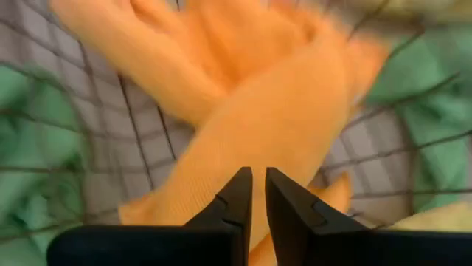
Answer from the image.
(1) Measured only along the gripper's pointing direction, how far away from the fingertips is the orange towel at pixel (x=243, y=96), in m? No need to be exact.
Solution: 0.05 m.
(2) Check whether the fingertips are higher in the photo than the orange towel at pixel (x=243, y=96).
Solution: No.
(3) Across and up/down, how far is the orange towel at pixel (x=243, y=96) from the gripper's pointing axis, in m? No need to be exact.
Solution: 0.01 m to the left / 0.03 m up.
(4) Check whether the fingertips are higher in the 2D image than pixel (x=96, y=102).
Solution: No.
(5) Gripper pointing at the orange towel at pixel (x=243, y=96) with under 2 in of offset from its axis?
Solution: Yes.
